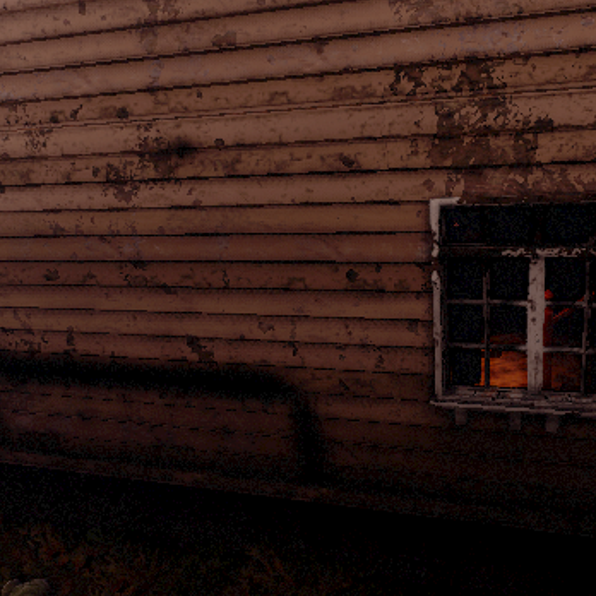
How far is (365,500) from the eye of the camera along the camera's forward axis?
14.4 ft

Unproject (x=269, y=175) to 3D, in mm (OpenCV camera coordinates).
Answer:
(-166, -888, 4085)

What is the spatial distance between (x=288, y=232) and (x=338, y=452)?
1842 mm

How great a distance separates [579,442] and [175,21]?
4.14 m

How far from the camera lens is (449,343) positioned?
154 inches

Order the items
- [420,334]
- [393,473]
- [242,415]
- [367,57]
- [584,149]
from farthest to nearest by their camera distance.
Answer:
[242,415]
[393,473]
[420,334]
[367,57]
[584,149]

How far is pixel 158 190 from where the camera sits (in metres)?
4.51

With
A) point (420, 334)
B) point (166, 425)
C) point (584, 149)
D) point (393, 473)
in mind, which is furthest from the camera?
point (166, 425)

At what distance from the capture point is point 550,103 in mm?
3151

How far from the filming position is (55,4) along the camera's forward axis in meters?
4.43

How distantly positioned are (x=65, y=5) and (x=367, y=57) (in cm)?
236

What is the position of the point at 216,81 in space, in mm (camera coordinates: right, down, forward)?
(-532, -1530, 4045)

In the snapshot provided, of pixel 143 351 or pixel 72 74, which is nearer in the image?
pixel 72 74

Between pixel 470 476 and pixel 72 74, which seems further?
pixel 72 74

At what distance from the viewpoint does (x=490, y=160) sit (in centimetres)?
339

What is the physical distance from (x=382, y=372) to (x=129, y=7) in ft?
10.5

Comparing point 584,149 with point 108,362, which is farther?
point 108,362

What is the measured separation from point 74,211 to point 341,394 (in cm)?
268

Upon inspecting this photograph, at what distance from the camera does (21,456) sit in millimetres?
5885

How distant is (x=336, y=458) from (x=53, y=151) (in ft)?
11.0

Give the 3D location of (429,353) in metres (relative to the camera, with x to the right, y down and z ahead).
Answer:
(0.99, 0.41, 3.94)

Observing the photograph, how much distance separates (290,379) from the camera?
449cm

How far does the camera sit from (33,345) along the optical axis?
553 cm
